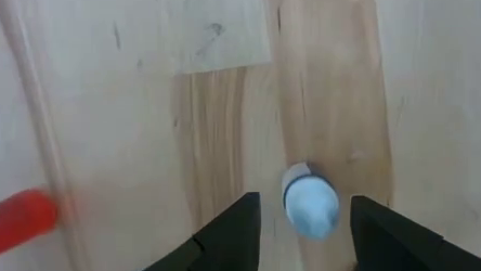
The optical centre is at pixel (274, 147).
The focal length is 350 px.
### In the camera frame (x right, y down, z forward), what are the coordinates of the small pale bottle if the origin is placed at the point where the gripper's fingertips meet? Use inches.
(0.0, -0.1, 0.0)

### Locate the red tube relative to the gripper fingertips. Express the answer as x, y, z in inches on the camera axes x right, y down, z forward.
(-4.3, 0.3, 0.6)

